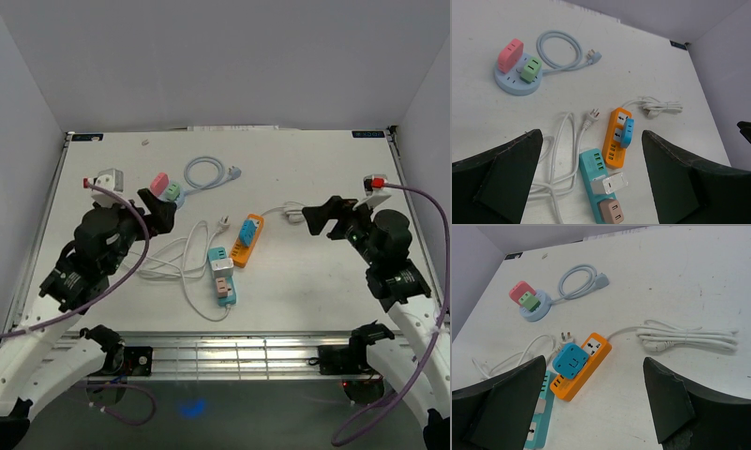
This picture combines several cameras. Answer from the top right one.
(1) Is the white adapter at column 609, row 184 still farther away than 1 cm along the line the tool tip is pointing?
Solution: yep
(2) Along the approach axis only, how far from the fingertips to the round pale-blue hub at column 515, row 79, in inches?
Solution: 8.9 in
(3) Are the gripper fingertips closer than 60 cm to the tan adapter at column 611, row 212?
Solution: yep
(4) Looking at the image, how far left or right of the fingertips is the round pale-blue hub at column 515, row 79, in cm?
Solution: left by 17.6 cm
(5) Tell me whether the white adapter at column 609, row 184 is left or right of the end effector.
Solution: right
